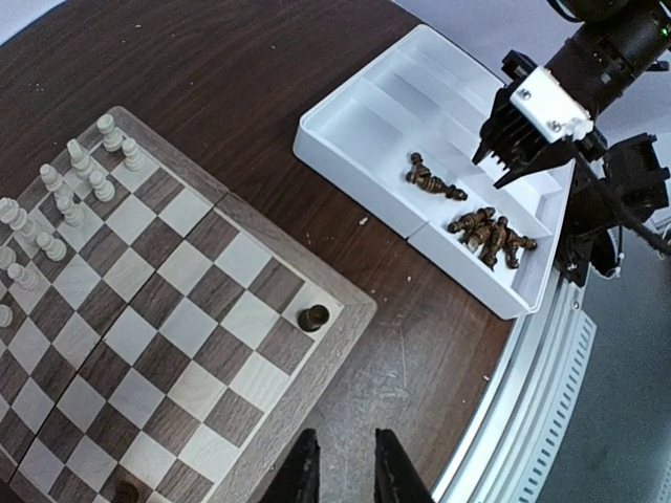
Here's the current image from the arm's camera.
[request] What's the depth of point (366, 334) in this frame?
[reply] Close to 27.9 cm.
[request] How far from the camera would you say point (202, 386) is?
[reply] The depth is 20.9 cm.
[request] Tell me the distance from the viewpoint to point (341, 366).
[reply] Point (341, 366) sits about 26.5 cm away.
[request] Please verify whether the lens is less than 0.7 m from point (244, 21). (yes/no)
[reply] Yes
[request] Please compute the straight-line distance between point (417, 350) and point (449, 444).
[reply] About 9.0 cm.
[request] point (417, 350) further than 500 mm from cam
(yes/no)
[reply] No
